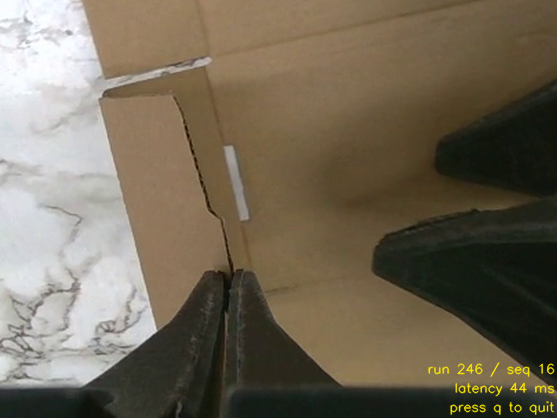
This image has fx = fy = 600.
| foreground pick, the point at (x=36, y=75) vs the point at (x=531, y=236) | point at (x=531, y=236) |
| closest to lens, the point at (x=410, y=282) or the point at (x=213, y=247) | point at (x=410, y=282) |
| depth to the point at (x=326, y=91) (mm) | 216 |
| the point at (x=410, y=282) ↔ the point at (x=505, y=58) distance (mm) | 91 |
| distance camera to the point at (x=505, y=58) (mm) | 211 |
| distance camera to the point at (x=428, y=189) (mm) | 224 |
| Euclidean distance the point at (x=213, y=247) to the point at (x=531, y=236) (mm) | 109 |
